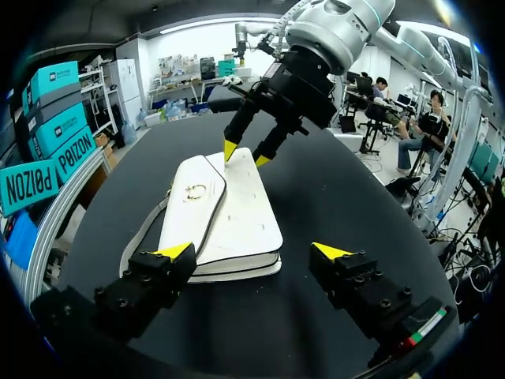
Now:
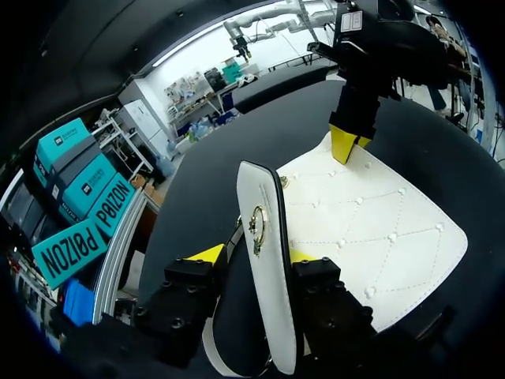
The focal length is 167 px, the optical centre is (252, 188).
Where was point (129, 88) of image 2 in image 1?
[129, 44]
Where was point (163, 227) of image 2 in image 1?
[111, 185]
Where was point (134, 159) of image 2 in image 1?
[104, 116]
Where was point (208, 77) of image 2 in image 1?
[202, 64]
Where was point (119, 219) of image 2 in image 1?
[75, 169]
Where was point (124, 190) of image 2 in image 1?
[87, 144]
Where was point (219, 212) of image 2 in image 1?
[154, 184]
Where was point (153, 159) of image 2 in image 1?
[121, 122]
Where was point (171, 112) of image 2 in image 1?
[155, 83]
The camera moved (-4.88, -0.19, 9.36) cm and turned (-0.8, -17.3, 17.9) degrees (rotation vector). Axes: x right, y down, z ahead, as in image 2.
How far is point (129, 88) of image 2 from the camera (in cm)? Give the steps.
Match in image 1: (129, 44)
Lens distortion: too large to triangulate
Depth by eye ≈ 290.8 cm
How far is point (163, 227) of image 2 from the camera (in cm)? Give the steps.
Match in image 1: (111, 185)
Lens distortion: too large to triangulate
Depth by eye ≈ 33.4 cm
